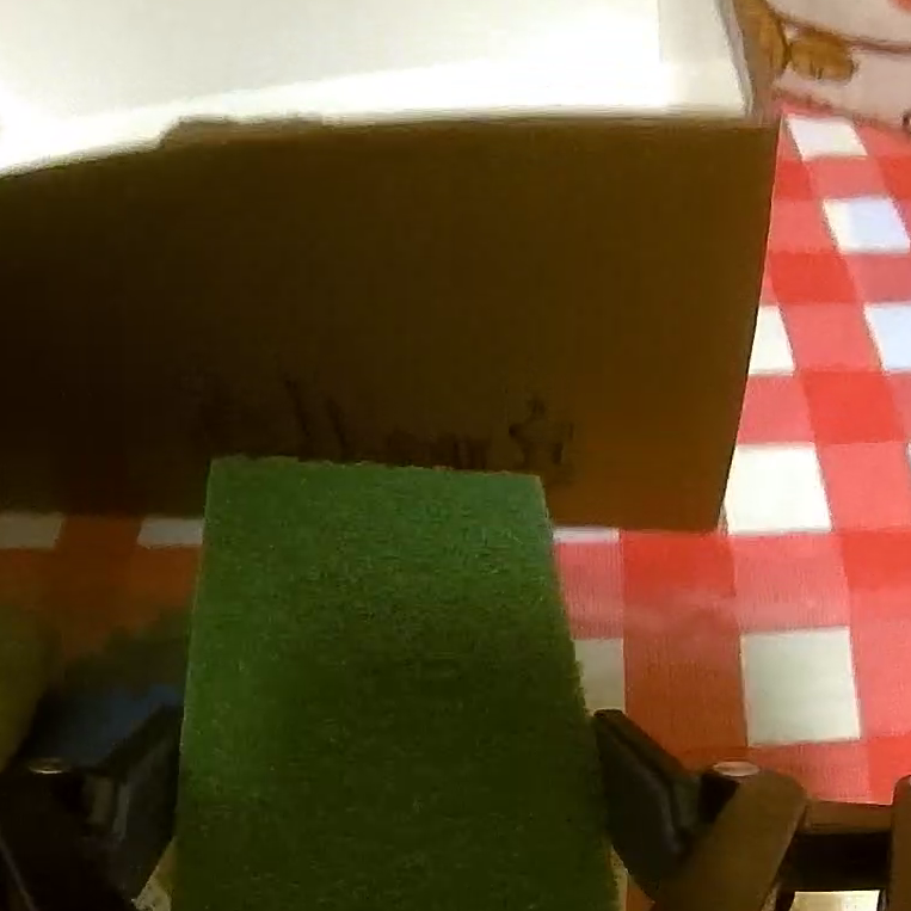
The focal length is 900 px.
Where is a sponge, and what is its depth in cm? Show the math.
Pixel: (391, 767)
Opposite edges: (184, 721), (589, 726)
Apparent size = sqrt((589 - 184)**2 + (726 - 721)**2) = 405 px
Actual size ~ 5.6 cm
Depth = focal length * actual size / apparent size = 900 * 5.6 / 405 = 12.4 cm
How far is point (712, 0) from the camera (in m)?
0.17
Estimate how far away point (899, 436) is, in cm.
21.9
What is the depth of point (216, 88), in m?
0.39
